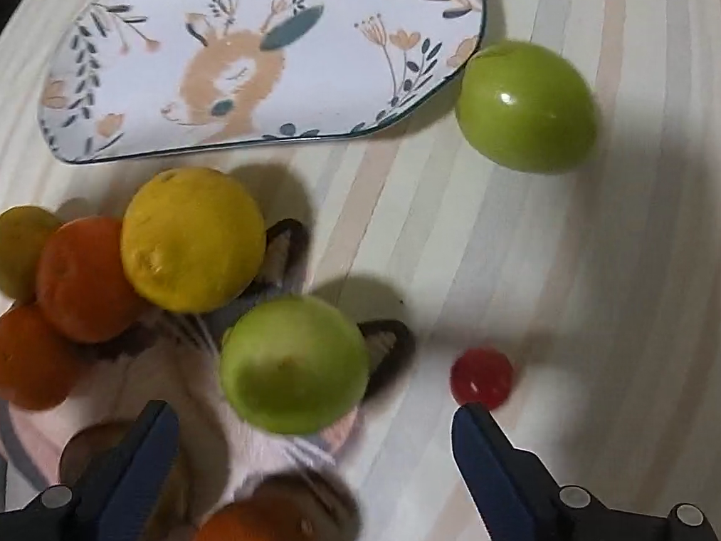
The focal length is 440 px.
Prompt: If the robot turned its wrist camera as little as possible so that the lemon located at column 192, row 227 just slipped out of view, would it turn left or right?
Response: right

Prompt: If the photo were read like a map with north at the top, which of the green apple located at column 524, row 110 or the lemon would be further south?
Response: the lemon

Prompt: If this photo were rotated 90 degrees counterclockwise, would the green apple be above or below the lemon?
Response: above

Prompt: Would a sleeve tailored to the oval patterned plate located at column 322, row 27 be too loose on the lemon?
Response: yes

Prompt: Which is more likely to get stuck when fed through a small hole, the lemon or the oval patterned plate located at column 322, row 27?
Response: the oval patterned plate

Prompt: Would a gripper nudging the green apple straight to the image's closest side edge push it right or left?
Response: right

